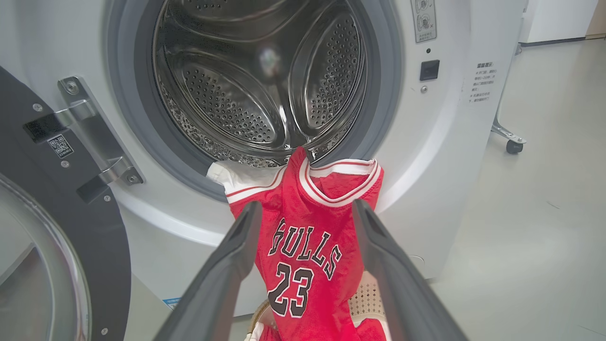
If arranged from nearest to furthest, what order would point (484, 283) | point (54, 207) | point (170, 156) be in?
point (54, 207), point (170, 156), point (484, 283)

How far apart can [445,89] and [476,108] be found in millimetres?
37

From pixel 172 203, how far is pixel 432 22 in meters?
0.35

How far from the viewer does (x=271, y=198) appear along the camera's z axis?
0.937 feet

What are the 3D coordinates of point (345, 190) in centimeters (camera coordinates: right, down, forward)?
(4.8, 1.1, 26.0)

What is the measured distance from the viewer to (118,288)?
0.802 ft

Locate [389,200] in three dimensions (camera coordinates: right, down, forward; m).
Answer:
(0.109, 0.025, 0.291)

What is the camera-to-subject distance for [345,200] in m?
0.26

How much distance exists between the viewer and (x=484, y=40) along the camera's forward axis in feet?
0.63

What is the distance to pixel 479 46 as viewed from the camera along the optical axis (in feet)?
0.64

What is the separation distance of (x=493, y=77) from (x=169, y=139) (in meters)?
0.35

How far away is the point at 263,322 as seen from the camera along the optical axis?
36.0cm

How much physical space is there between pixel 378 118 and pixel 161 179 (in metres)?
0.27

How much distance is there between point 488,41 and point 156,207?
410 millimetres

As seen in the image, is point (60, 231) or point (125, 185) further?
point (125, 185)

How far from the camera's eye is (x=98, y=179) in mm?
241

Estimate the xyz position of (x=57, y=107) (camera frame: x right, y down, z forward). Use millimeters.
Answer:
(-251, -76, 221)

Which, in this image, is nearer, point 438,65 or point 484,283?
point 438,65

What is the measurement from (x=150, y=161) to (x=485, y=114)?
375 millimetres

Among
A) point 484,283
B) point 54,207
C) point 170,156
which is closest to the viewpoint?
point 54,207

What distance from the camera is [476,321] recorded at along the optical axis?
42.6 cm

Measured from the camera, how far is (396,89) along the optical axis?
219 mm

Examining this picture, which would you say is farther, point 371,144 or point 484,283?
point 484,283
